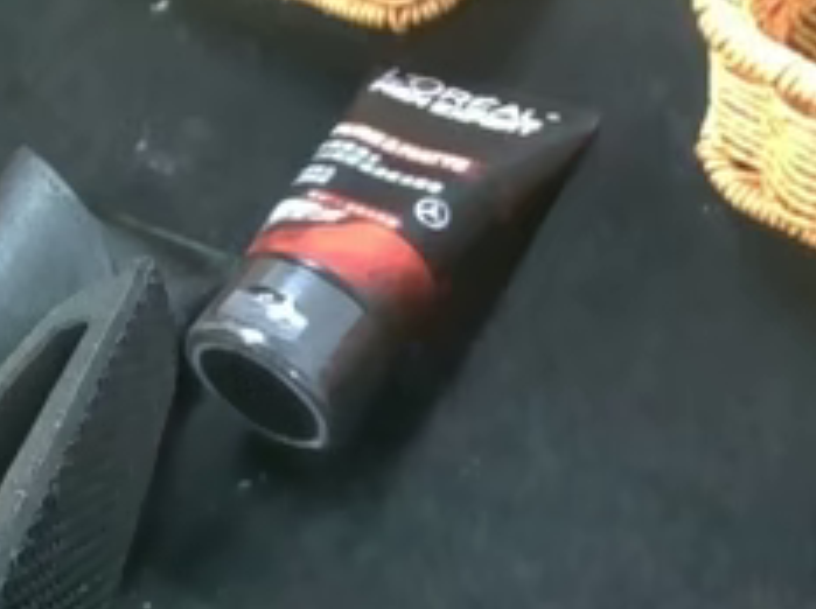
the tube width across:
52 mm
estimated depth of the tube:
314 mm
